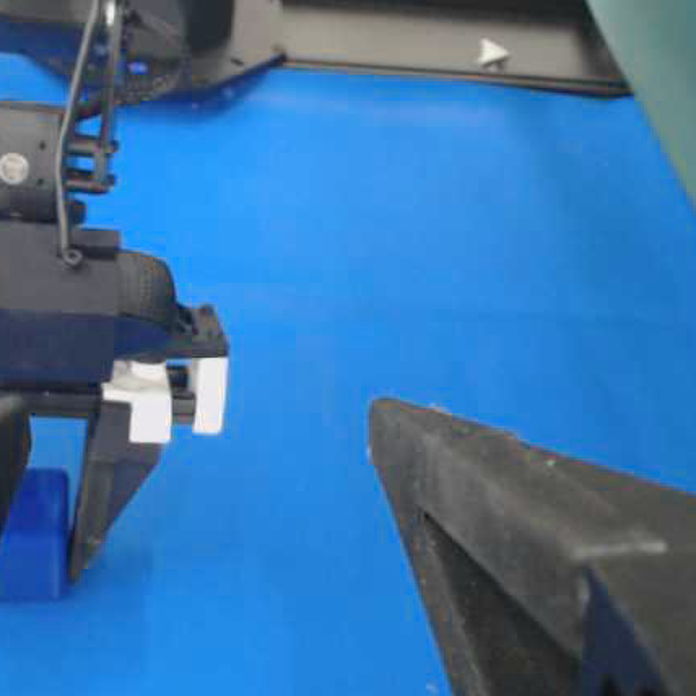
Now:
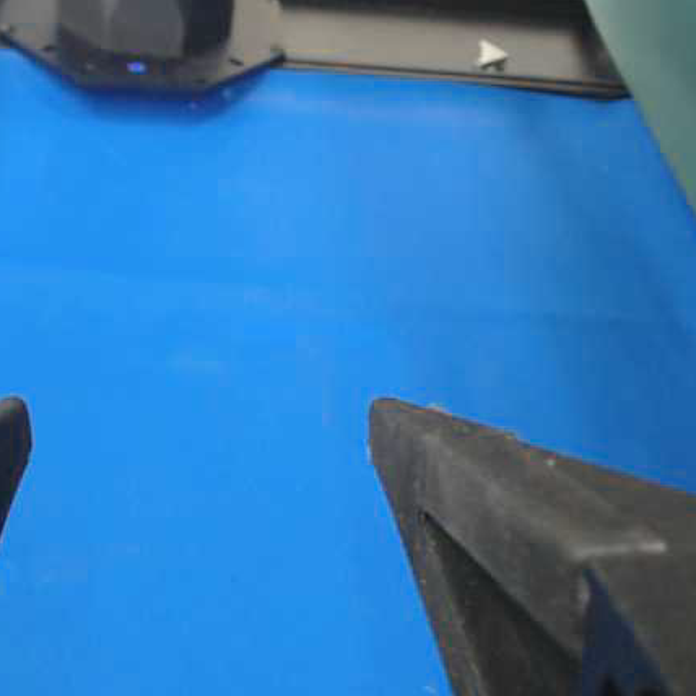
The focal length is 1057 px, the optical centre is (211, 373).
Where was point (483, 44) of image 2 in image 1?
[485, 43]
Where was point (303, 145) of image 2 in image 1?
[303, 144]
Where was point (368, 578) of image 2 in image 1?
[368, 577]
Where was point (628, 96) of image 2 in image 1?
[630, 95]
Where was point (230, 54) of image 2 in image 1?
[230, 54]
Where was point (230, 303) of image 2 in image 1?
[230, 302]
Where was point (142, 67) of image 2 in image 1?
[142, 67]
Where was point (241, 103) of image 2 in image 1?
[242, 103]
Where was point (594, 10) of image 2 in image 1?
[595, 8]
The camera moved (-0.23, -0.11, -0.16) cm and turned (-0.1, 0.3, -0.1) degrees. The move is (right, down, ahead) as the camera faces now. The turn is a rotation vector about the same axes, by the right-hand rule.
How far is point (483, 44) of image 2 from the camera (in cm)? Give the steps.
Same point in image 1: (485, 43)
Lens distortion: small
Without the rotation = (485, 43) rotated by (0.1, -0.3, 0.1) degrees = (480, 42)
Parallax in x = 480 - 483 = -3 px, too small to triangulate
Estimated depth: about 79.6 cm
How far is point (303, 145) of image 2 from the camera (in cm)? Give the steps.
Same point in image 1: (303, 144)
Lens distortion: small
Without the rotation = (303, 144) rotated by (0.1, -0.3, 0.1) degrees = (298, 142)
Parallax in x = 298 - 303 = -5 px, too small to triangulate
Estimated depth: about 68.7 cm
